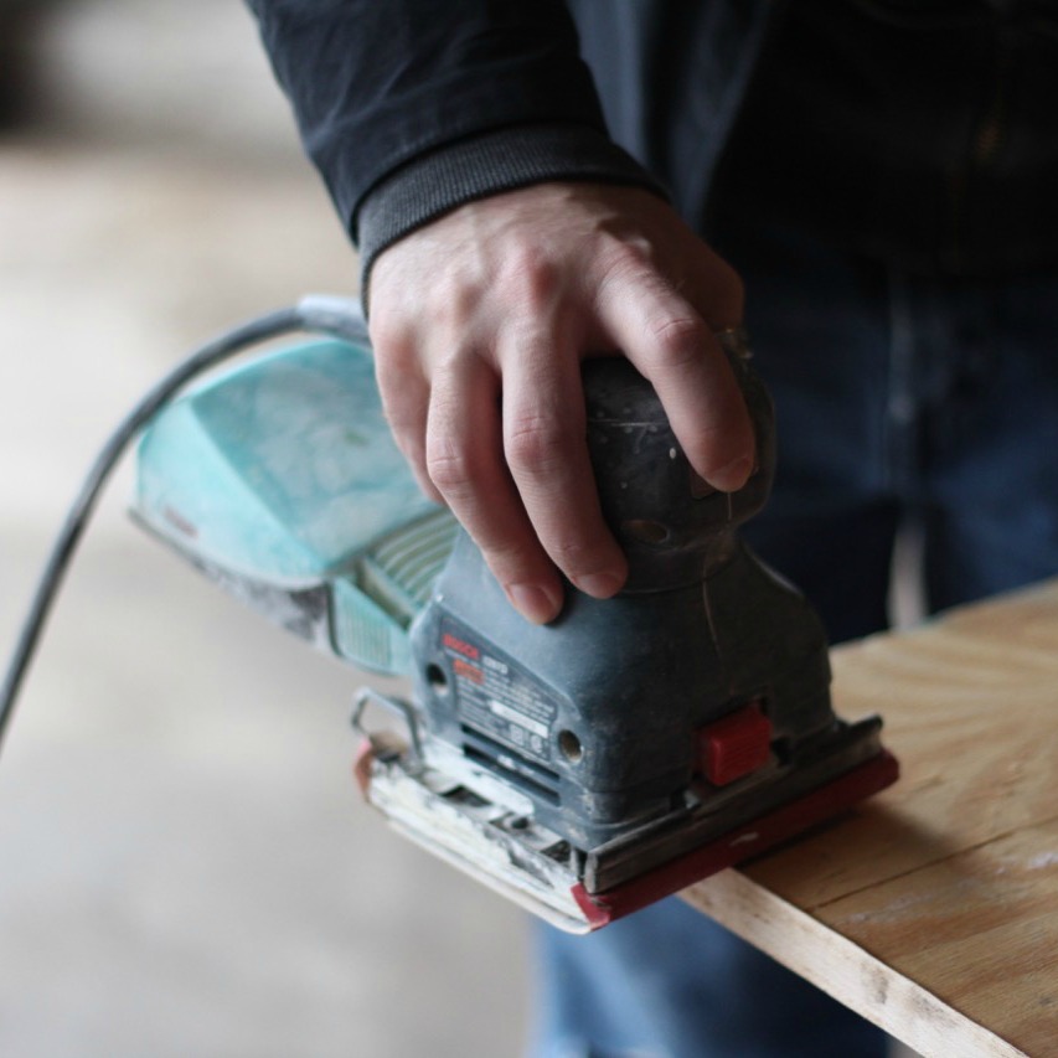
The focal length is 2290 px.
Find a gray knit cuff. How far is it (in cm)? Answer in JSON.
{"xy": [485, 179], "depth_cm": 70.0}
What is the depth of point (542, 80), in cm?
72.5
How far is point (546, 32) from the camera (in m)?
0.74
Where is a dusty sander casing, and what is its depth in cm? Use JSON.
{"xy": [631, 645], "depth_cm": 68.1}
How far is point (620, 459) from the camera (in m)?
0.66
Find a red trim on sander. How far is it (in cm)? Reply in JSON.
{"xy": [739, 841], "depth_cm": 69.9}
